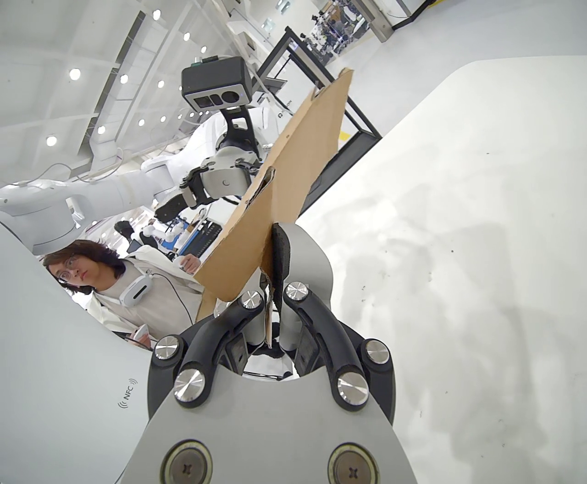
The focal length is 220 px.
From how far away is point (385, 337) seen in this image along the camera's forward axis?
26.2 cm

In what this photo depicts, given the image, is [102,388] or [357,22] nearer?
[102,388]

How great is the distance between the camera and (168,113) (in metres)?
5.25

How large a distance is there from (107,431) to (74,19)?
4690 millimetres

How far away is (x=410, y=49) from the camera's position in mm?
2461

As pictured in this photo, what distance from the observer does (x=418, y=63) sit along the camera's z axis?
6.926ft

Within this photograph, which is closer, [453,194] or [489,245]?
[489,245]

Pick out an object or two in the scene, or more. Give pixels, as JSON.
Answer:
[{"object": "cardboard", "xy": [285, 175]}]

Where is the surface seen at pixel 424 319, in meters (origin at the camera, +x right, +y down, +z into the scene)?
(0.162, 0.090, 0.239)

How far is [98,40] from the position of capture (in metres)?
3.08

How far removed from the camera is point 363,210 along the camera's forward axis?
44.4 centimetres

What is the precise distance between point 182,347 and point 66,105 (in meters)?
5.23

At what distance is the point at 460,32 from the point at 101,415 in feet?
10.59

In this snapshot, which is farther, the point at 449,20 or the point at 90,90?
the point at 90,90

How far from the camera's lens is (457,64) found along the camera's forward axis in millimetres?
1565

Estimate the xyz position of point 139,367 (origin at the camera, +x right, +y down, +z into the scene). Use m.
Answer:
(-0.204, 0.187, 0.320)

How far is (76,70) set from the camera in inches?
123.19

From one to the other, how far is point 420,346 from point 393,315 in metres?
0.05
